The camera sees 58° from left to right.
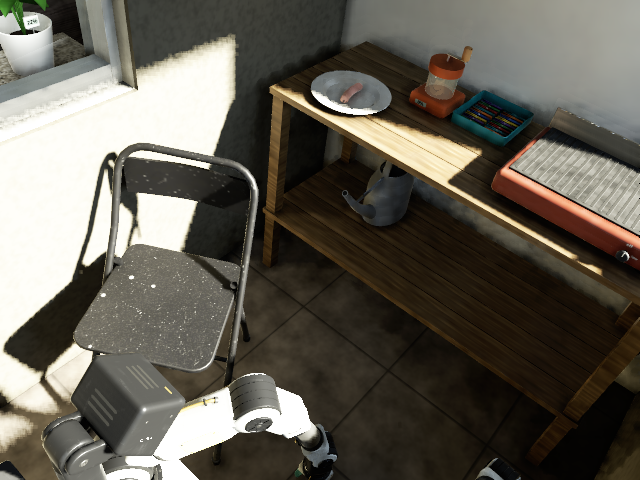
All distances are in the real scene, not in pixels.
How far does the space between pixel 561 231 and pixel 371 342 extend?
88.5 centimetres

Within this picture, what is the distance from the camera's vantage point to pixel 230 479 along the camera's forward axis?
5.567 feet

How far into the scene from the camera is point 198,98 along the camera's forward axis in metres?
1.724

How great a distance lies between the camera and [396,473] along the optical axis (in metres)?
1.767

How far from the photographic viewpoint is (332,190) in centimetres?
222.1

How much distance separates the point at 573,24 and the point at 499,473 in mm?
1205

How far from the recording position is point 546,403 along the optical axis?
165.5 centimetres

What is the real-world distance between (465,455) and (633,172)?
995 mm

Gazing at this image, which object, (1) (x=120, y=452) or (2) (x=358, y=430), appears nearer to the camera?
(1) (x=120, y=452)

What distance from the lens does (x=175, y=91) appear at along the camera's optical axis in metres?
1.637

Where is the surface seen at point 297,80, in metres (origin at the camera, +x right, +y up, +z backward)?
(-0.071, 0.501, -1.800)

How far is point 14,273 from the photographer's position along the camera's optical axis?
1534 mm

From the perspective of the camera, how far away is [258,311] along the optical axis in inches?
84.41

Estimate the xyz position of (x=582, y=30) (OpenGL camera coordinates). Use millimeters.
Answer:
(727, 580, -1586)

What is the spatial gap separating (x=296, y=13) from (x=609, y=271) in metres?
1.227

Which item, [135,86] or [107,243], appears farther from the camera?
[107,243]

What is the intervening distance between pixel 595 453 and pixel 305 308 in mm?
1100

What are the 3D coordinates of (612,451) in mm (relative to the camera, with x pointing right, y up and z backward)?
(937, -678, -1835)

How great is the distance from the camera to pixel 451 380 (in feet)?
6.649

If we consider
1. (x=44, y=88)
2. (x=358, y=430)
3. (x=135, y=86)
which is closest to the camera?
(x=44, y=88)

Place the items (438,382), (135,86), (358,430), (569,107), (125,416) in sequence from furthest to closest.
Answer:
(438,382), (358,430), (569,107), (135,86), (125,416)

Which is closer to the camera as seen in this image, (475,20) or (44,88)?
(44,88)

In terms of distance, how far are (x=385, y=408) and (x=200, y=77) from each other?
1.211m
